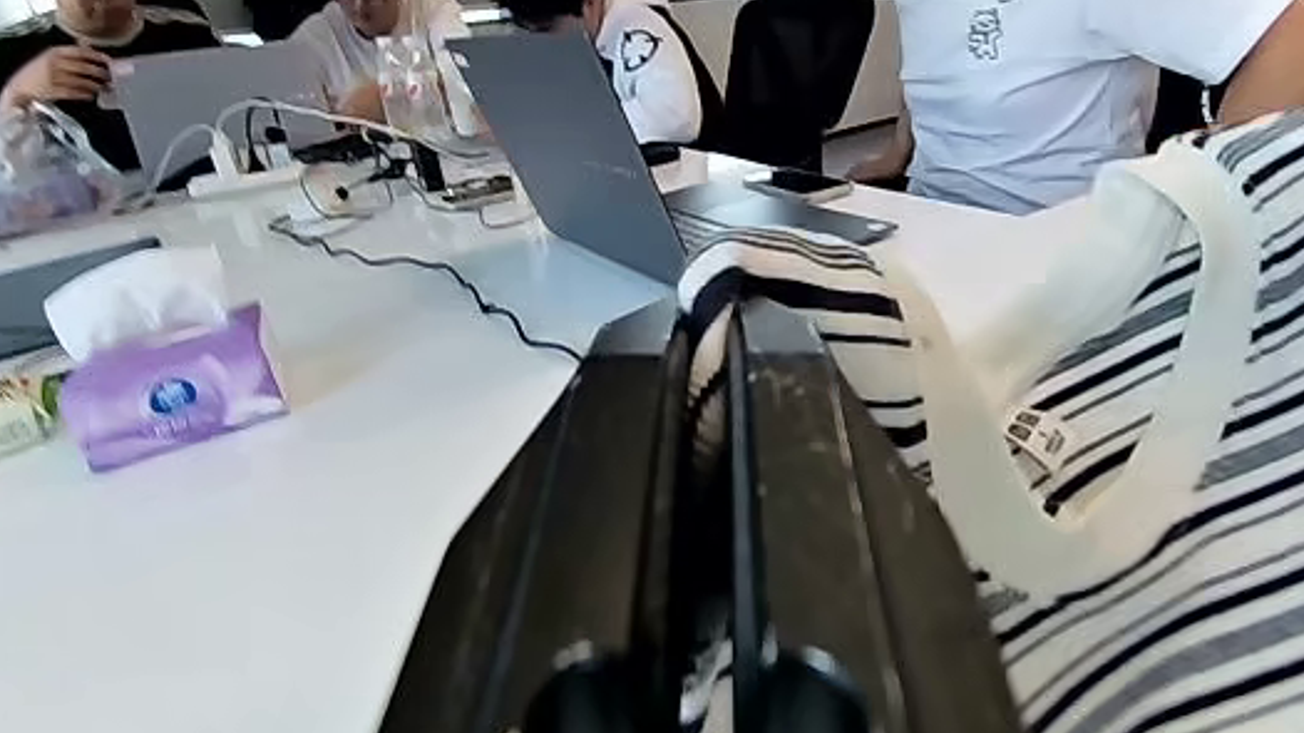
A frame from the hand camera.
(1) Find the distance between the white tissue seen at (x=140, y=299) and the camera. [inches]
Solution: Approximately 19.9 in.
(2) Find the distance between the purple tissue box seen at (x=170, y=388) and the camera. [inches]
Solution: Approximately 18.9 in.
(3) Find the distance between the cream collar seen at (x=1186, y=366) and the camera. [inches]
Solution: Approximately 5.9 in.
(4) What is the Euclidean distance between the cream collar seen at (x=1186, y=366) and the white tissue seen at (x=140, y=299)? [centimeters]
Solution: Around 60.5 cm, point to point.
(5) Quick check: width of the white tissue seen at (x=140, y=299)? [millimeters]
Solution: I'd say 58 mm.
